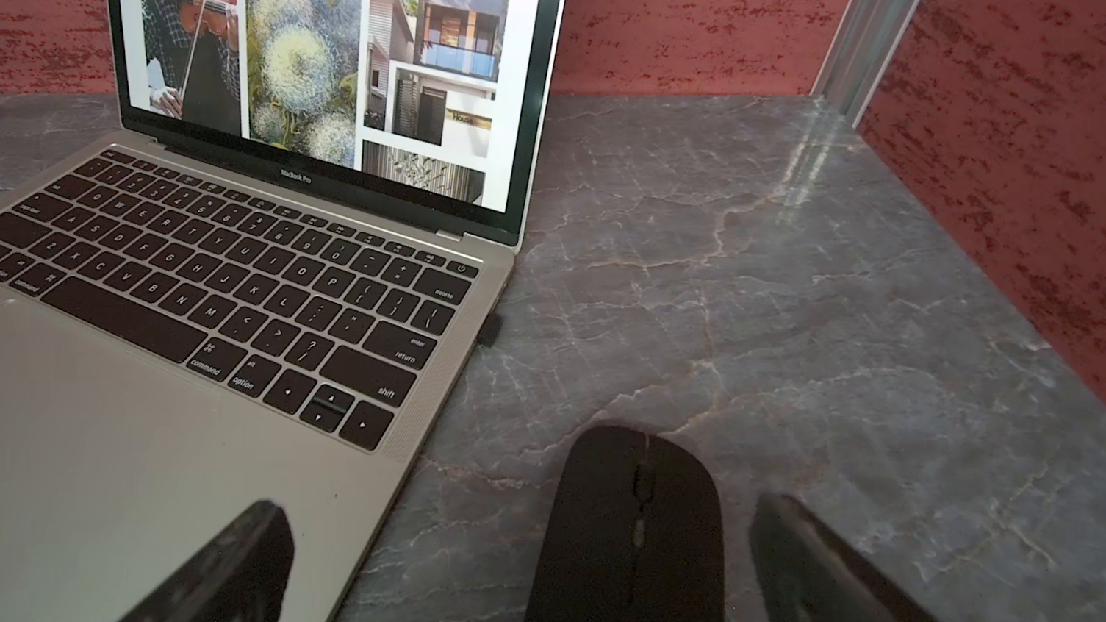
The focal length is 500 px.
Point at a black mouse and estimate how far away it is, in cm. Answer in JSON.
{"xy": [624, 617], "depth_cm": 15.0}
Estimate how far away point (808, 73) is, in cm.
45.0
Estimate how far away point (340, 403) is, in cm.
20.9
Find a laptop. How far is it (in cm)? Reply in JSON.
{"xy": [183, 336], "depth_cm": 23.1}
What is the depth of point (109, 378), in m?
0.215
